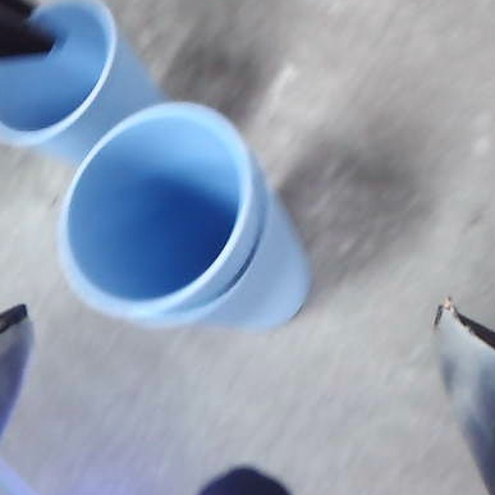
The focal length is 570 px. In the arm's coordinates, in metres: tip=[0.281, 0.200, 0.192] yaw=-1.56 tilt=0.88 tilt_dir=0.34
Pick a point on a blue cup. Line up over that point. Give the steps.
Blue cup: pixel (55, 101)
Spot straight below the gripper: (362, 409)
Gap right in the image ≈ -0.159 m
Gap up in the image ≈ 0.176 m
Image right, in the arm's axes = (cos(yaw), sin(yaw)) = (cos(-1.56), sin(-1.56)) = (0.011, -1.000)
Image up, in the arm's axes = (-sin(yaw), cos(yaw)) = (1.000, 0.011)
Move = gap right × image right + gap up × image up = -0.159 × (0.011, -1.000) + 0.176 × (1.000, 0.011) = (0.174, 0.161) m
New position = tip + move = (0.281, 0.200) + (0.174, 0.161) = (0.455, 0.361) m
Length of the move = √(0.174² + 0.161²) = 0.237 m
Lined up before moving (within 0.02 m)? 0.237 ≥ 0.02, so no
